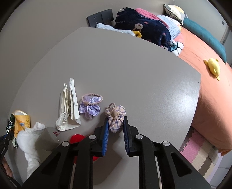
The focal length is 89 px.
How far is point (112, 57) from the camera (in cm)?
18.3
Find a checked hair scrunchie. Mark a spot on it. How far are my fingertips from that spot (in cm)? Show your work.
Where the fingertips would meet: at (116, 122), depth ≈ 12.9 cm
Checked hair scrunchie: at (116, 117), depth ≈ 11.0 cm
Forward = object depth - fingertip depth = 11.0 - 12.9 = -1.9 cm
Right of the fingertips ≈ -0.1 cm
Down from the fingertips ≈ -1.1 cm
Distance = √(forward² + right² + down²) = √((-1.9)² + (-0.1)² + (-1.1)²) = 2.2 cm
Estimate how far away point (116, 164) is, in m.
0.11
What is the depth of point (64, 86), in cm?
13.5
